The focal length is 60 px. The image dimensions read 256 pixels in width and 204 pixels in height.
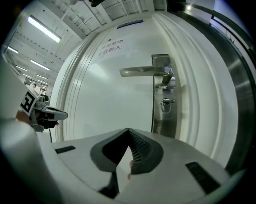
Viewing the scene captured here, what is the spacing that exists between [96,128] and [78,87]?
0.318 metres

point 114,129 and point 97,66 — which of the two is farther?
point 97,66

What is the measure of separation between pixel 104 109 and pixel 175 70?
30.8 cm

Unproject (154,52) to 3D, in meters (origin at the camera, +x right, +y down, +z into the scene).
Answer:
(0.113, -0.219, 0.216)

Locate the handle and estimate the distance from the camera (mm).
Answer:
[146,71], 138 mm

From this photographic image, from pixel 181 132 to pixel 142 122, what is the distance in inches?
4.77

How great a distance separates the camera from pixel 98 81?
0.920ft

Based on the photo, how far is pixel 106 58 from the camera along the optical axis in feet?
1.000

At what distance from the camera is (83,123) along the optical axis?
26.5cm

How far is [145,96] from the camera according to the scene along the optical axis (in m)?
0.194

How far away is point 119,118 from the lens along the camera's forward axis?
8.17 inches

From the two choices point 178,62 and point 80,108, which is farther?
point 80,108

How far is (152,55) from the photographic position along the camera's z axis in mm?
214

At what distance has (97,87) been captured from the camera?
0.275 metres

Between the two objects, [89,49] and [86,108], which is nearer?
[86,108]

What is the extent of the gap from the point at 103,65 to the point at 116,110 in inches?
10.29

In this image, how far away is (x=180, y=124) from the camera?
5.33 inches

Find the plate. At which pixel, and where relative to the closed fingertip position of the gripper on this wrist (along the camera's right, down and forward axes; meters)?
(163, 119), offset (0.106, 0.001, 0.050)

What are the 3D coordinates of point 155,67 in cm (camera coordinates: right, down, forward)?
(6.3, -8.0, 12.7)
